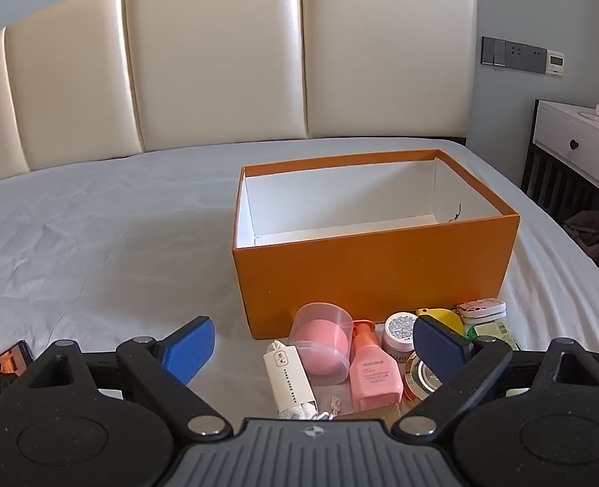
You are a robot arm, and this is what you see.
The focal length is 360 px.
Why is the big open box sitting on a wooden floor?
It's on a bed, not a floor.

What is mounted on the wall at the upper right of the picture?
It's a dark panel of switches and sockets with a small white unit at its end.

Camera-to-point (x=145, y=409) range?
6.3 centimetres

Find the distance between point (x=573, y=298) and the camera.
36.2 centimetres

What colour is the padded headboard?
Cream.

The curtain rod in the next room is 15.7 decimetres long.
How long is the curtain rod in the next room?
15.7 decimetres.

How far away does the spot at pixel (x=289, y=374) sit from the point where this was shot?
26.7 centimetres

